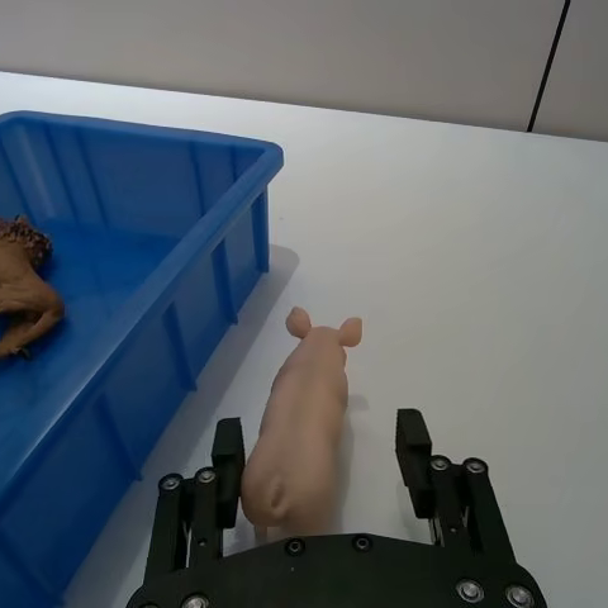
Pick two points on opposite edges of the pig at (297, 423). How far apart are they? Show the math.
Real size ≈ 2.7 cm
Edge pixels: (263, 418), (343, 430)
Apparent size = √((343 - 263)² + (430 - 418)²) = 81 px
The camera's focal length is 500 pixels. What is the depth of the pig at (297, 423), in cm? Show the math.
Distance = focal length × real size / apparent size = 500 × 2.7 / 81 = 16.7 cm
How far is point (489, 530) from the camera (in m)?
0.131
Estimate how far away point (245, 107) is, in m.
0.508
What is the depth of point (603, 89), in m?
0.433
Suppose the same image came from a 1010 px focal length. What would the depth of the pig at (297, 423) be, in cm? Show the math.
Distance = focal length × real size / apparent size = 1010 × 2.7 / 81 = 33.7 cm
